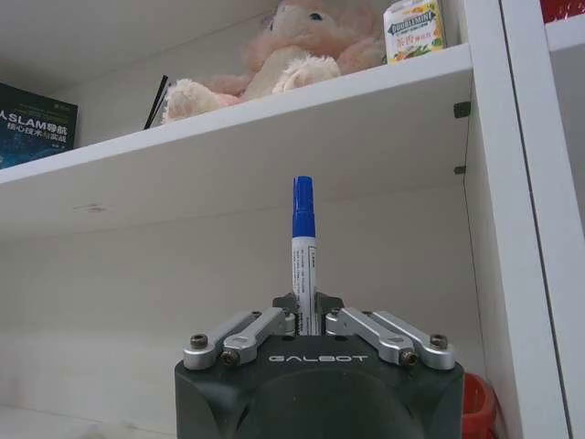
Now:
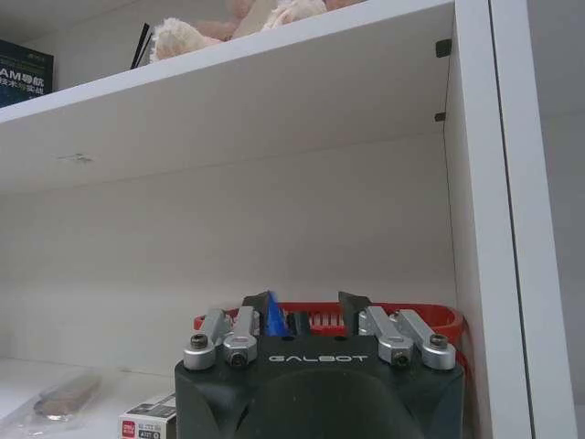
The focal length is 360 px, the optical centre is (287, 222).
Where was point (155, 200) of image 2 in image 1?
[168, 248]
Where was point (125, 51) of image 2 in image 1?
[144, 101]
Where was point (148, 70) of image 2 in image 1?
[160, 131]
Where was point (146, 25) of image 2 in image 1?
[165, 76]
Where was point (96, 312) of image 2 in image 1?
[105, 362]
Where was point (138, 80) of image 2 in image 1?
[151, 141]
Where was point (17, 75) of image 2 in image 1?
[43, 124]
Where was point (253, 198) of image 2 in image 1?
[266, 248]
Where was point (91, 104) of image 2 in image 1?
[104, 163]
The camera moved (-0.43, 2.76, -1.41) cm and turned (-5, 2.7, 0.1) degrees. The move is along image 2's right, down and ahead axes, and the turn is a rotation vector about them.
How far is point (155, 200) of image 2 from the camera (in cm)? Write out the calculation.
In image 1: (168, 248)
Lens distortion: small
With the camera's turn undone = (168, 248) rotated by (5, -2.7, -0.1) degrees = (149, 217)
Disparity in y = 217 - 200 = 17 px
Pixels from centre = 217 - 222 = -5 px
Depth = (focal length * move down - pixels from centre * move ahead) / disparity = (360 * 2.76 - (-5) * (-1.41)) / 17 = (993.6 - 7.05) / 17 = 986.55 / 17 = 58.0 cm
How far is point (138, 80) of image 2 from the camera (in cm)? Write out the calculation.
In image 1: (151, 141)
Lens distortion: small
With the camera's turn undone = (151, 141) rotated by (5, -2.7, -0.1) degrees = (127, 106)
Disparity in y = 106 - 80 = 26 px
Pixels from centre = 106 - 222 = -116 px
Depth = (focal length * move down - pixels from centre * move ahead) / disparity = (360 * 2.76 - (-116) * (-1.41)) / 26 = (993.6 - 163.56) / 26 = 830.04 / 26 = 31.9 cm
